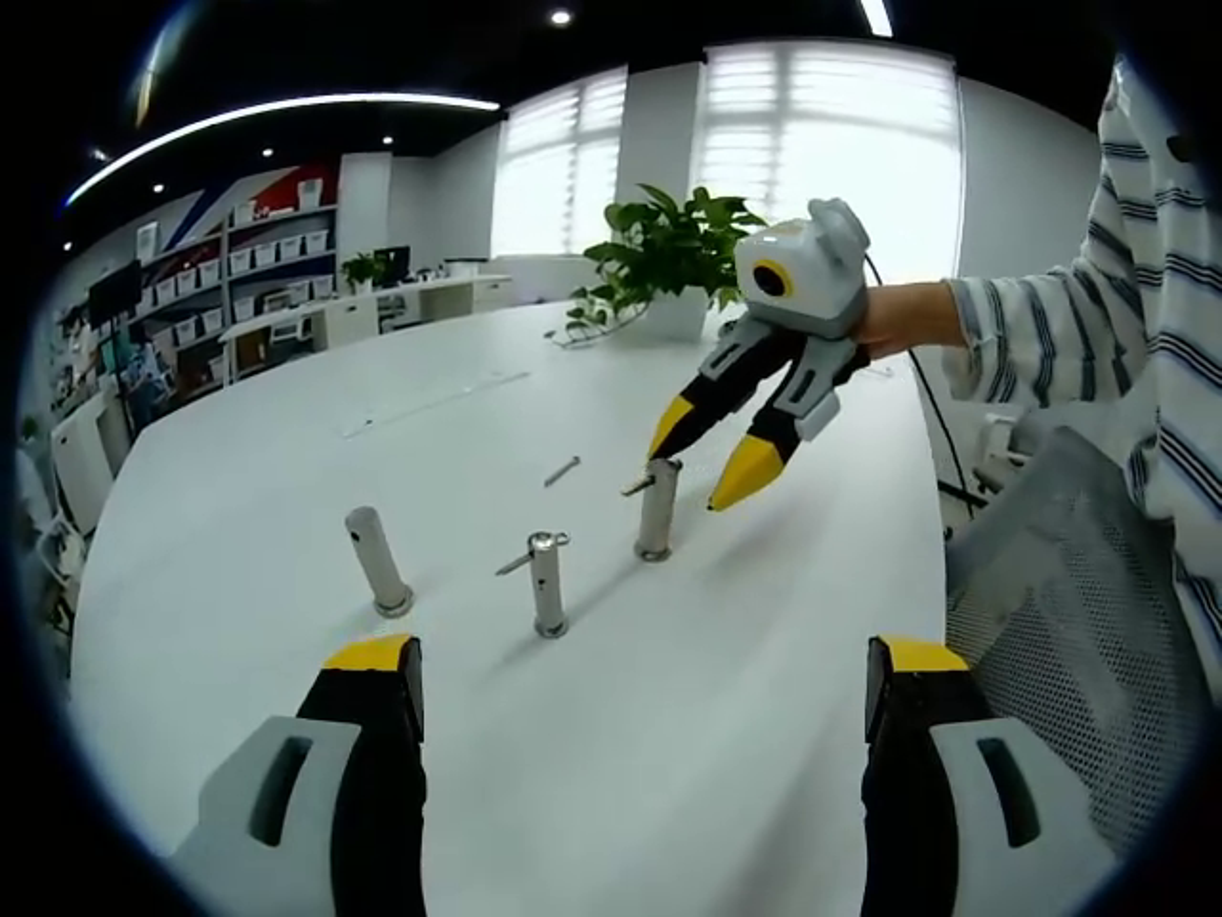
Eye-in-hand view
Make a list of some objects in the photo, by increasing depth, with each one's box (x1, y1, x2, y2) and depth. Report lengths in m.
1. metal cylinder: [346, 506, 414, 617], 0.190 m
2. metal cylinder: [529, 533, 567, 638], 0.195 m
3. metal cylinder: [634, 458, 682, 562], 0.237 m
4. green potted plant: [567, 183, 766, 340], 0.747 m
5. black monitor: [374, 246, 411, 288], 2.759 m
6. white window blind: [493, 69, 626, 256], 2.818 m

